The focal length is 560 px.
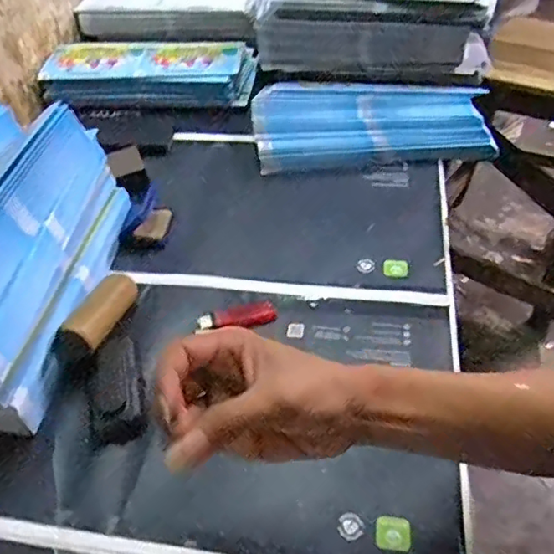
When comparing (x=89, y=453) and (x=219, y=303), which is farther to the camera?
(x=219, y=303)

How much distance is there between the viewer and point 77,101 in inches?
35.24

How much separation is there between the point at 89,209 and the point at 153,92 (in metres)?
0.338

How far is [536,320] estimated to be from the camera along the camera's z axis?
1.476 m

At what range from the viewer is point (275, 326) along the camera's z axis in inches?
23.15

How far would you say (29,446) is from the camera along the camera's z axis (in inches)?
20.02

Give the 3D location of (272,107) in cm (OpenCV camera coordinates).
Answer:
(-0.7, -24.5, 80.0)

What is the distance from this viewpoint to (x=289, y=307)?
0.593 m

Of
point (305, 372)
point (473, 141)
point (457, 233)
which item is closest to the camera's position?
point (305, 372)

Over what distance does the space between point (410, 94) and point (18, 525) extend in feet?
2.304

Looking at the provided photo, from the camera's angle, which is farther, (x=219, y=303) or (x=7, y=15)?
(x=7, y=15)

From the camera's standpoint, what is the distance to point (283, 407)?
0.980 feet

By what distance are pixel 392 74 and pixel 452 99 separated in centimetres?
13.2

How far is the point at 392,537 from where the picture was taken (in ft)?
1.441

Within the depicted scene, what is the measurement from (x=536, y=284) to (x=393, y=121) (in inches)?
34.15

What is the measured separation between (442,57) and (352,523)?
0.677 metres

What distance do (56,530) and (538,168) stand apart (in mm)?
1336

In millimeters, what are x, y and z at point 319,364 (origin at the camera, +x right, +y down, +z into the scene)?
(24, 51, 326)

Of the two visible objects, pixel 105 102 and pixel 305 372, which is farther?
pixel 105 102

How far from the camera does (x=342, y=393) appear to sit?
0.318 metres

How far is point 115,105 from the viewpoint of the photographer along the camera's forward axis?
2.935 ft

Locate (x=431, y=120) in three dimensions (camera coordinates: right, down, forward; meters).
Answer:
(0.214, -0.218, 0.772)

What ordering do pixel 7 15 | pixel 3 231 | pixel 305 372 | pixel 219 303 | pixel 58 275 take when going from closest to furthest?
pixel 305 372 < pixel 3 231 < pixel 58 275 < pixel 219 303 < pixel 7 15
